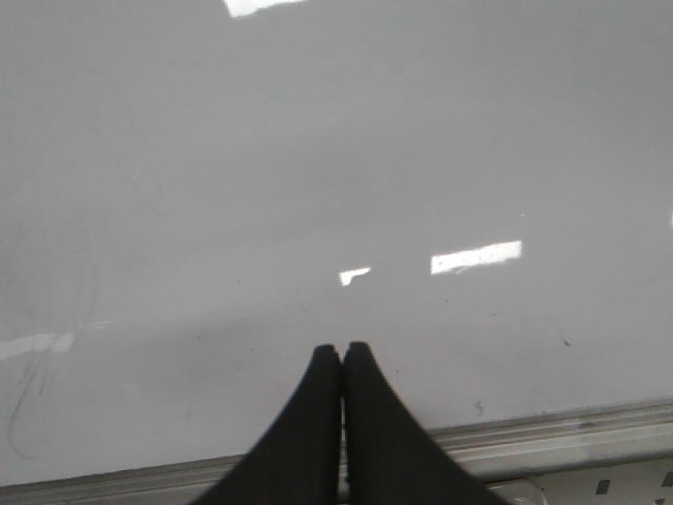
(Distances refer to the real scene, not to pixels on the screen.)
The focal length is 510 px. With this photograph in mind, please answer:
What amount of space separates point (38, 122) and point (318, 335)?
0.464ft

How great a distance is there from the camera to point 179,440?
0.209 m

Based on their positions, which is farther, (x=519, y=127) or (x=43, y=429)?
(x=43, y=429)

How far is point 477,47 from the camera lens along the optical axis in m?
0.193

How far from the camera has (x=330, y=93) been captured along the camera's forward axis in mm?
199

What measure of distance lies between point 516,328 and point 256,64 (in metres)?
0.143

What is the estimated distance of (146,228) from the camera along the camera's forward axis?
0.207 m

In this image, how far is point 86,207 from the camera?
8.23 inches

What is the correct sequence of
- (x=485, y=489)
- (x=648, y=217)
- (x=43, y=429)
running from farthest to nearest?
(x=43, y=429)
(x=648, y=217)
(x=485, y=489)

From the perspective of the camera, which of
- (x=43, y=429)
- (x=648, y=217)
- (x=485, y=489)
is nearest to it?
(x=485, y=489)

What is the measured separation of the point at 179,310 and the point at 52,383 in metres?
0.062

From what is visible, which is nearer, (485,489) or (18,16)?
(485,489)

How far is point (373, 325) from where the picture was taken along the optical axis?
201mm

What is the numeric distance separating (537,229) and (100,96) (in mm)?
178

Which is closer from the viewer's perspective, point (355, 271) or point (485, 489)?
point (485, 489)

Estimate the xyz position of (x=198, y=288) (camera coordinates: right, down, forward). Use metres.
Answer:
(-0.057, 0.019, 0.207)

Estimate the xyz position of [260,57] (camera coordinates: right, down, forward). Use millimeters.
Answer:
(-31, -71, 201)

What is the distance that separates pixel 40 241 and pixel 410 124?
15.6 cm

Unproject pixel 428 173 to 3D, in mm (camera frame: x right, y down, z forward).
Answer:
(34, -26, 197)

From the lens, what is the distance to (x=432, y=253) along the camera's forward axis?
19.8cm

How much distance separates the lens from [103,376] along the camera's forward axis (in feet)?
0.692

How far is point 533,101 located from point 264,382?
0.149 meters

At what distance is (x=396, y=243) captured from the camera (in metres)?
0.199
